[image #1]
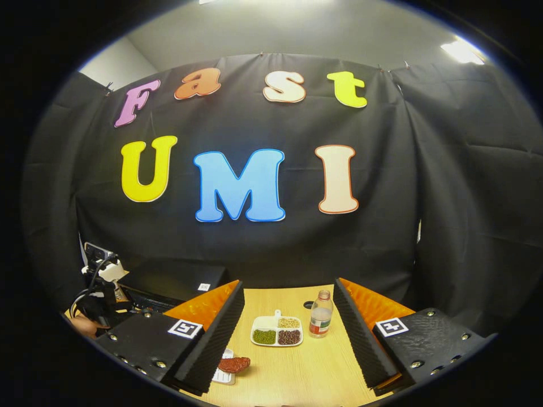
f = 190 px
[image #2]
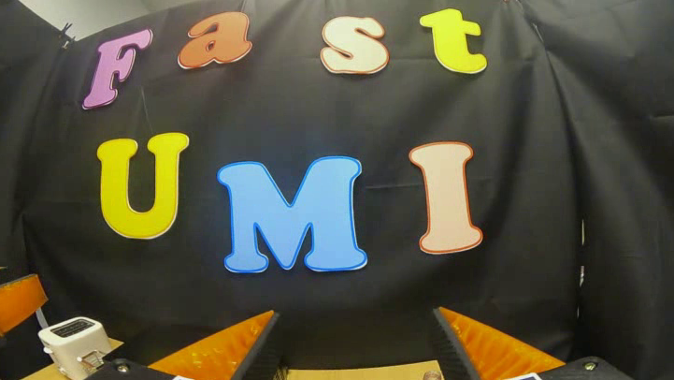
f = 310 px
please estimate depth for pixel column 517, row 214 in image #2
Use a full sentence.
The z-distance from the camera to pixel column 517, row 214 in image #2 is 25.1 inches.
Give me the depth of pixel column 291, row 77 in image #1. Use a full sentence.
The estimated depth of pixel column 291, row 77 in image #1 from the camera is 23.3 inches.
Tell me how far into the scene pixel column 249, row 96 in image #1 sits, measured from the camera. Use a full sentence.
The camera sees pixel column 249, row 96 in image #1 at a depth of 23.7 inches.
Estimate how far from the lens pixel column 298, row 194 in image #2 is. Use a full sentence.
The estimated depth of pixel column 298, row 194 in image #2 from the camera is 26.9 inches.
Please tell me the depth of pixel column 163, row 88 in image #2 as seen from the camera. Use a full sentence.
The distance from the camera to pixel column 163, row 88 in image #2 is 26.9 inches.
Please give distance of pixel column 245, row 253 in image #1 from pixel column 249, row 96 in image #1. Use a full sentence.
As the crow flies, pixel column 245, row 253 in image #1 to pixel column 249, row 96 in image #1 is 27.9 inches.
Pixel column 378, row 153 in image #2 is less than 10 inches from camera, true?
no
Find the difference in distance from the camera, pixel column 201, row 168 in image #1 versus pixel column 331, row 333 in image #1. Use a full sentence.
The extra depth of pixel column 201, row 168 in image #1 over pixel column 331, row 333 in image #1 is 10.0 inches.
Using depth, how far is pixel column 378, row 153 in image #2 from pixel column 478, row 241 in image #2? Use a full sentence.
The distance separating pixel column 378, row 153 in image #2 and pixel column 478, row 241 in image #2 is roughly 13.3 inches.
